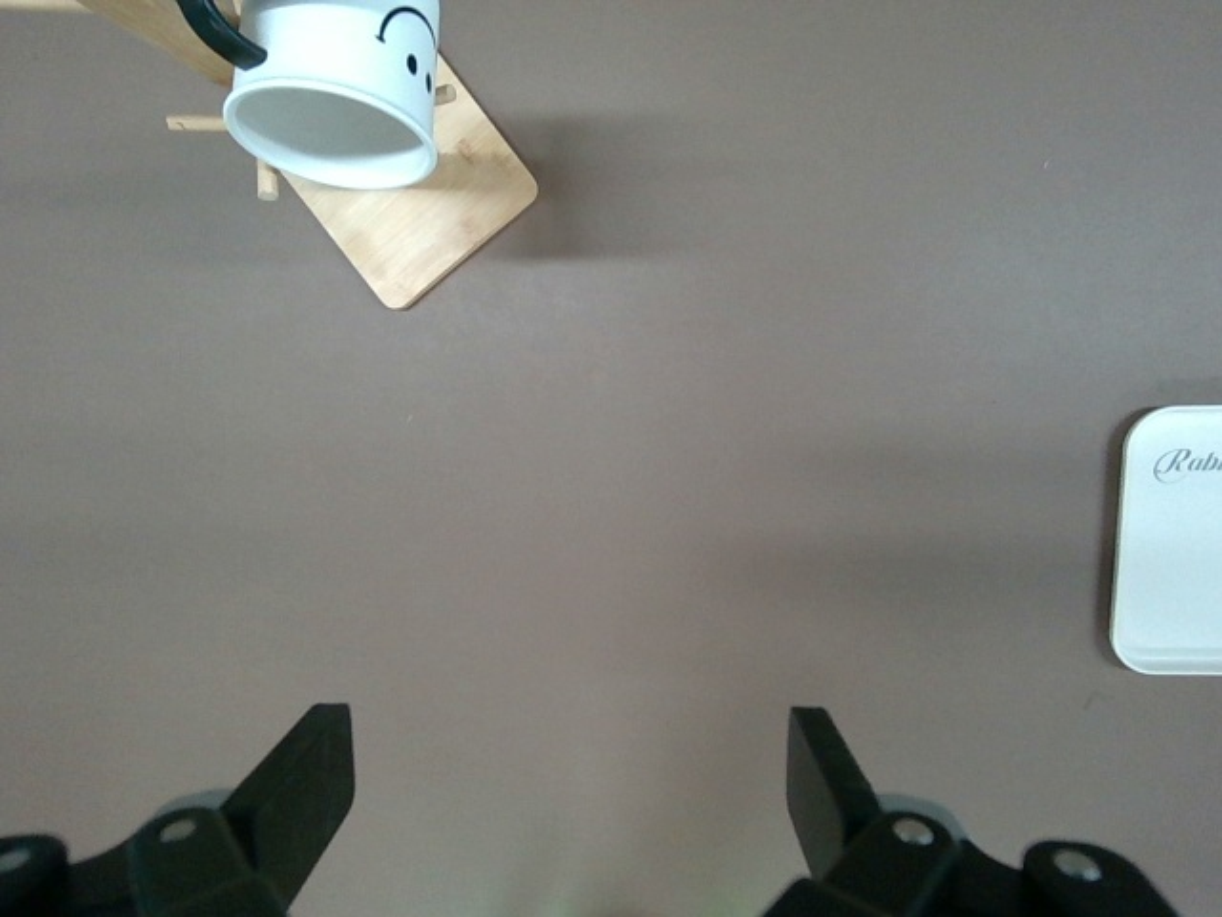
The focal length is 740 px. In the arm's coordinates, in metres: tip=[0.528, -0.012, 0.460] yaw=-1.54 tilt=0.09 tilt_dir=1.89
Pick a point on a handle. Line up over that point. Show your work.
Handle: pixel (226, 39)
Spot straight below the gripper: (652, 477)
Gap right in the image ~ -0.161 m
Gap up in the image ~ 0.225 m
Image right, in the arm's axes = (cos(yaw), sin(yaw)) = (cos(-1.54), sin(-1.54)) = (0.031, -1.000)
Image up, in the arm's axes = (-sin(yaw), cos(yaw)) = (1.000, 0.031)
Move = gap right * image right + gap up * image up = -0.161 * (0.031, -1.000) + 0.225 * (1.000, 0.031) = (0.220, 0.168) m
New position = tip + move = (0.528, -0.012) + (0.220, 0.168) = (0.748, 0.156) m
Distance to move = sqrt(0.220**2 + 0.168**2) = 0.277 m
Lined up before the move (within 0.02 m)? 0.277 >= 0.02, so no
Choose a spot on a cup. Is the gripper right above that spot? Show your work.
Cup: pixel (329, 104)
Spot straight below the gripper: (652, 477)
Gap right in the image ~ -0.136 m
Gap up in the image ~ 0.210 m
Image right, in the arm's axes = (cos(yaw), sin(yaw)) = (cos(-1.54), sin(-1.54)) = (0.031, -1.000)
Image up, in the arm's axes = (-sin(yaw), cos(yaw)) = (1.000, 0.031)
Move = gap right * image right + gap up * image up = -0.136 * (0.031, -1.000) + 0.210 * (1.000, 0.031) = (0.206, 0.143) m
New position = tip + move = (0.528, -0.012) + (0.206, 0.143) = (0.734, 0.131) m
Distance to move = sqrt(0.206**2 + 0.143**2) = 0.251 m
Lined up (within 0.02 m)? 0.251 >= 0.02, so no
